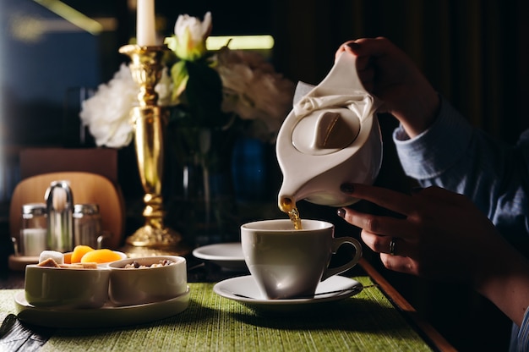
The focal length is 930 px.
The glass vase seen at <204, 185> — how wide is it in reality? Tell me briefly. The glass vase seen at <204, 185> measures 89 millimeters across.
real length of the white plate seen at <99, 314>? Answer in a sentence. The real-world length of the white plate seen at <99, 314> comes to approximately 160 millimeters.
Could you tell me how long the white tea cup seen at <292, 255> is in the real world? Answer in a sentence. The object referred to as the white tea cup seen at <292, 255> is roughly 113 millimeters long.
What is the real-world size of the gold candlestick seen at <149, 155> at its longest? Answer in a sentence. Along its longest axis, the gold candlestick seen at <149, 155> measures 284 millimeters.
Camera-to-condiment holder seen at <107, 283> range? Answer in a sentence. From the viewpoint of this photo, the condiment holder seen at <107, 283> is 895 millimeters away.
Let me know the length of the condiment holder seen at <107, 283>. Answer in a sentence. The length of the condiment holder seen at <107, 283> is about 157 millimeters.
